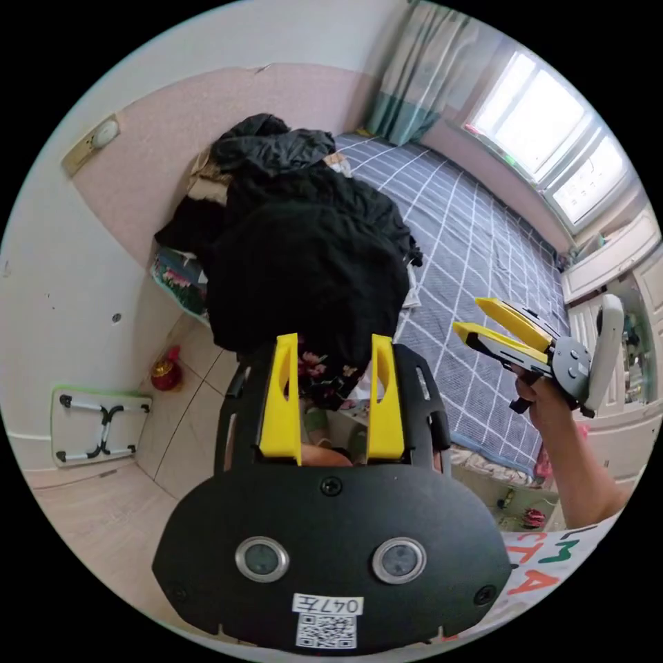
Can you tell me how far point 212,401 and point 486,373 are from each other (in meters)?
1.370

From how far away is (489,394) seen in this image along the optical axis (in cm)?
62.3

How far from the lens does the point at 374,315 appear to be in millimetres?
403

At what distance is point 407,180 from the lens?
0.914 meters

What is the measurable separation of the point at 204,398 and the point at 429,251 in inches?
54.83

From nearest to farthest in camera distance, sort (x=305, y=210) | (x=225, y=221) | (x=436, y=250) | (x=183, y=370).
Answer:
(x=305, y=210), (x=225, y=221), (x=436, y=250), (x=183, y=370)

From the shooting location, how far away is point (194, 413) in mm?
904

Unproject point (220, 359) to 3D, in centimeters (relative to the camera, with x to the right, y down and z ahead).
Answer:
(-65.7, 13.5, 100.6)

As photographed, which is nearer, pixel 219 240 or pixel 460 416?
pixel 219 240

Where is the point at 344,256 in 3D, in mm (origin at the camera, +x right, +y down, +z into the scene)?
(20, -154, 359)

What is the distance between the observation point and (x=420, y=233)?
0.773 meters

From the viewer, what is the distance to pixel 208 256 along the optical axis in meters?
0.417

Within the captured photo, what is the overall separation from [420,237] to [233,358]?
115.2 cm

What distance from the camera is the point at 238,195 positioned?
41.1 cm

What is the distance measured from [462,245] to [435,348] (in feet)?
2.078

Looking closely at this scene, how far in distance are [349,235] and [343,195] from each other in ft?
0.392

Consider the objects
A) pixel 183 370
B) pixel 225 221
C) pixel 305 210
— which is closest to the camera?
pixel 305 210

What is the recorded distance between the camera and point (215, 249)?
0.384m

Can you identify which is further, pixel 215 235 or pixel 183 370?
pixel 183 370

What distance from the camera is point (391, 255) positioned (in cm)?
38.9

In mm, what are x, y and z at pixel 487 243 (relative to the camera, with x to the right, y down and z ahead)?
(945, -571, 892)

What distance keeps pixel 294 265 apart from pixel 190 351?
1.048 metres

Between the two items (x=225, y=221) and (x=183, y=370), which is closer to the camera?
(x=225, y=221)
